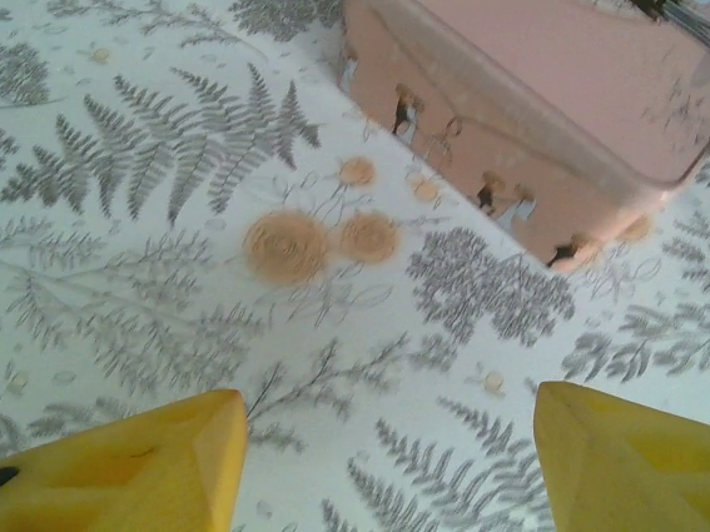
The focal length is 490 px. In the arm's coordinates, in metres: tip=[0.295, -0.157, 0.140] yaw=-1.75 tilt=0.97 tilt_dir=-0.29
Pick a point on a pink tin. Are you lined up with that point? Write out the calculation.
Pink tin: at (565, 74)
Where the gripper would land if it went straight down: (342, 459)
Gap right in the picture ≈ 0.079 m
Gap up in the picture ≈ 0.136 m
Picture right, in the arm's axes = (cos(yaw), sin(yaw)) = (cos(-1.75), sin(-1.75)) = (-0.178, -0.984)
Picture up, in the arm's axes = (-sin(yaw), cos(yaw)) = (0.984, -0.178)
Move = gap right × picture right + gap up × picture up = 0.079 × (-0.178, -0.984) + 0.136 × (0.984, -0.178) = (0.120, -0.102) m
New position = tip + move = (0.295, -0.157) + (0.120, -0.102) = (0.415, -0.259) m
Length of the move = √(0.120² + (-0.102)²) = 0.157 m
Lined up (within 0.02 m)? 0.157 ≥ 0.02, so no
